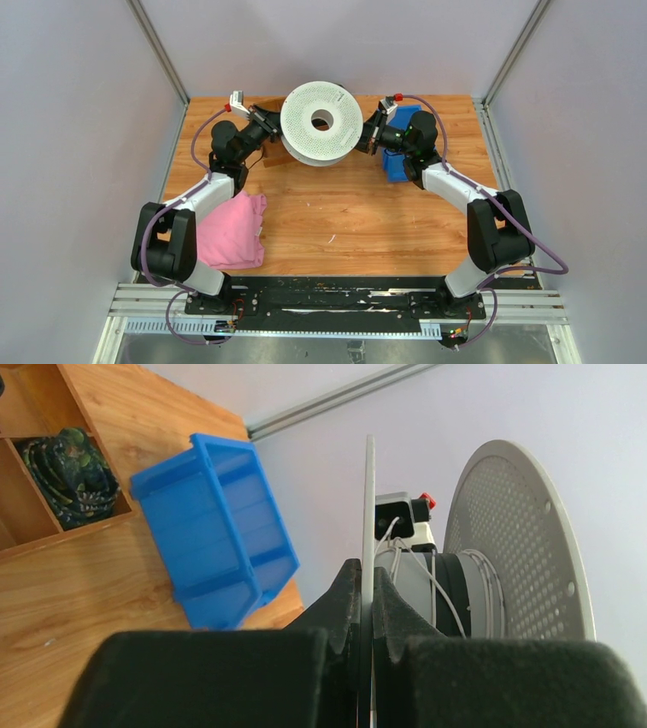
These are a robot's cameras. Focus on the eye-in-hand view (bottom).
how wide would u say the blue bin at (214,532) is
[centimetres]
My estimate is 17.6 centimetres.
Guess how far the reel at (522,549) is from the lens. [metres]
About 0.147 metres from the camera.
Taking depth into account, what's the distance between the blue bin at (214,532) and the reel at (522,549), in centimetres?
That's roughly 38.3 centimetres.
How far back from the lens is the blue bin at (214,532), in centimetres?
I'd say 44.0 centimetres.
